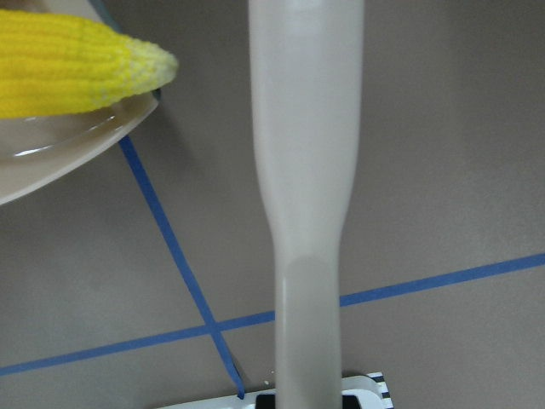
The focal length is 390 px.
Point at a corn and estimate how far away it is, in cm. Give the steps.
Pixel: (66, 64)
Edges: (88, 20), (88, 111)
Size in pixels = 111 - 20 = 91 px
Real size ≈ 3.9 cm
Depth = focal length * real size / size in pixels = 390 * 3.9 / 91 = 16.7 cm
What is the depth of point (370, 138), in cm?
27.0
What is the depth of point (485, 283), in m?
0.301
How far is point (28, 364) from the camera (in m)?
0.405
